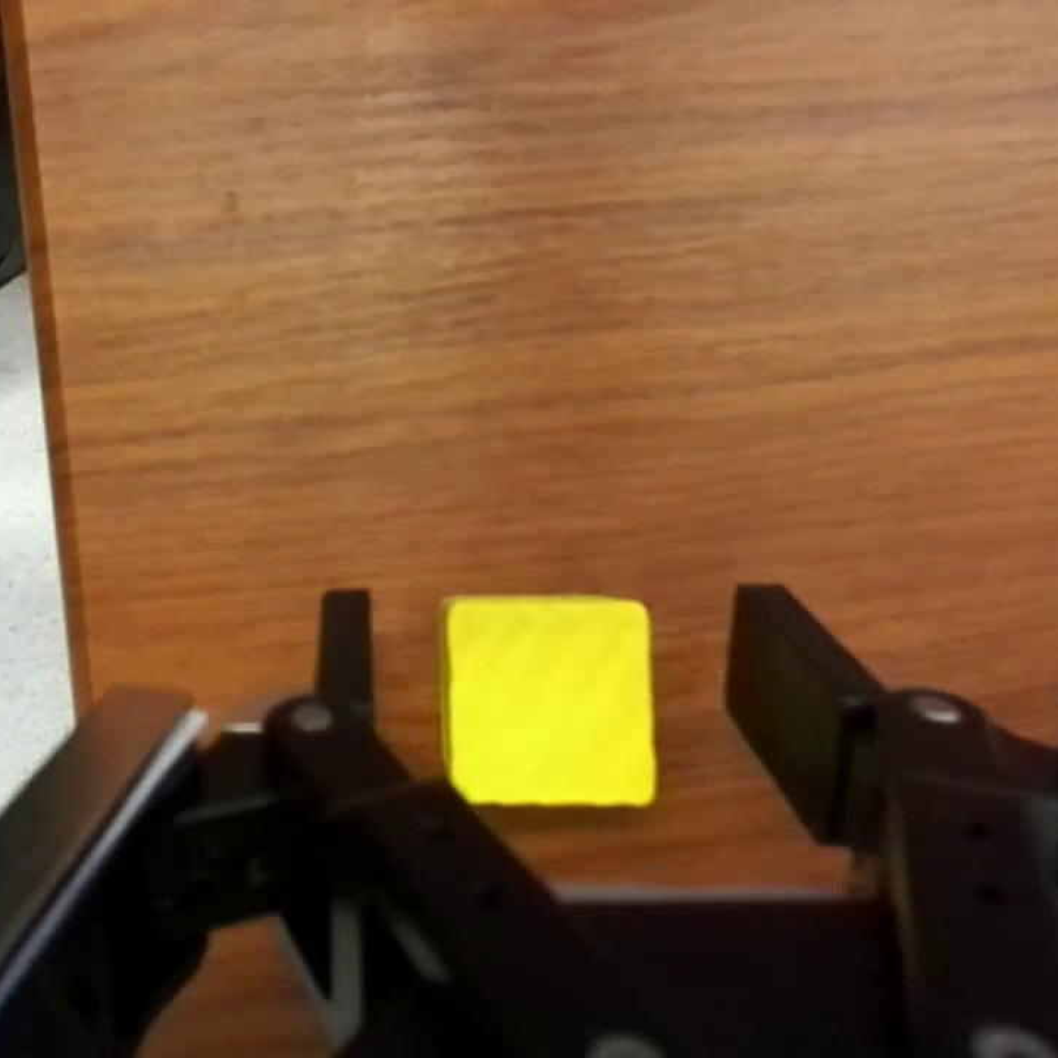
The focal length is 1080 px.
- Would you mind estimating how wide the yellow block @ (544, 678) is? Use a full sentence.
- The yellow block @ (544, 678) measures 1.2in across.
